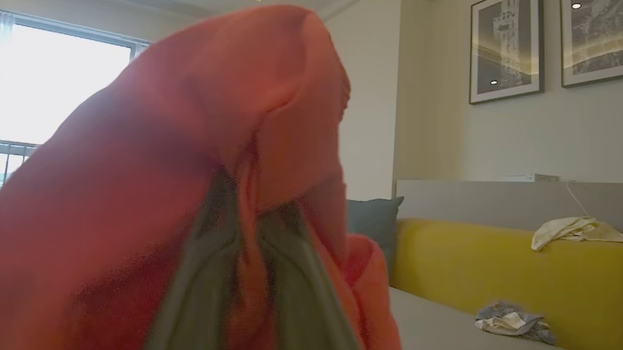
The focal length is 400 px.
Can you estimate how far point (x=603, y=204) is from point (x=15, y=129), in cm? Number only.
362.1
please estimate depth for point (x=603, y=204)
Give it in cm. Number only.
157.6
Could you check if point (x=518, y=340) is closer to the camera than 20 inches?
No.
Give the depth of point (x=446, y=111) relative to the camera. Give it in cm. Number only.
244.9
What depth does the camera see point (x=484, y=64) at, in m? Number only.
2.245
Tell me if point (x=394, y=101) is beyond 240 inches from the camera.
No.
